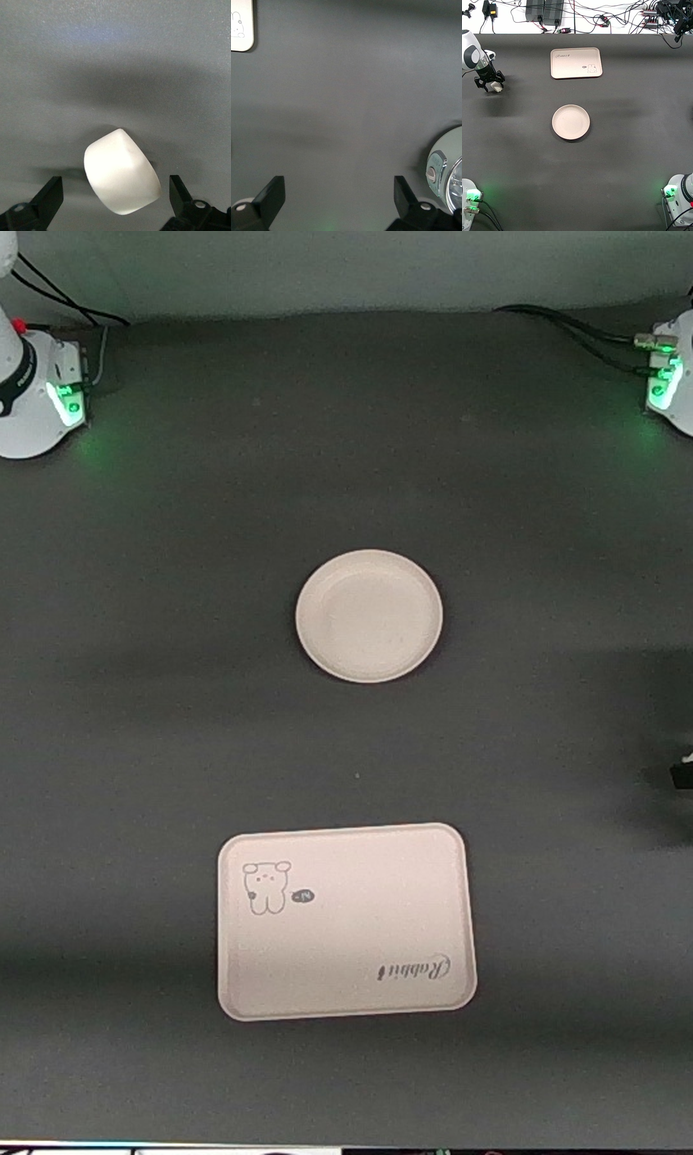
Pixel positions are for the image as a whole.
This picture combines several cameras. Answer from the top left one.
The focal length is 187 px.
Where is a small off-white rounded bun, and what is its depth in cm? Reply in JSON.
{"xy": [121, 173], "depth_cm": 12.6}
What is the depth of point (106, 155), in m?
0.126
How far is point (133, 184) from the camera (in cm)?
12.8
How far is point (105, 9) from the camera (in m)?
0.111
